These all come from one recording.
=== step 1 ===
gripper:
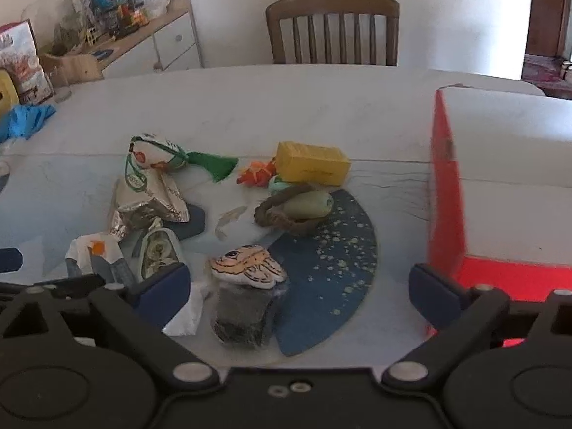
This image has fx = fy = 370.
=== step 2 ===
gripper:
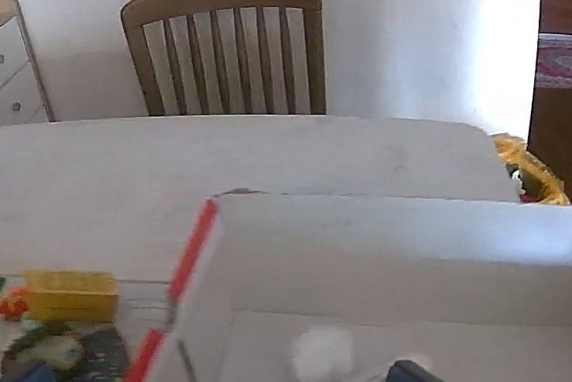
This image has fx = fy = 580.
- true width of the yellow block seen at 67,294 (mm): 42
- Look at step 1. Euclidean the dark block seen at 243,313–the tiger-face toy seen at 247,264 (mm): 43
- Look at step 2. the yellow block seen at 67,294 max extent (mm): 76
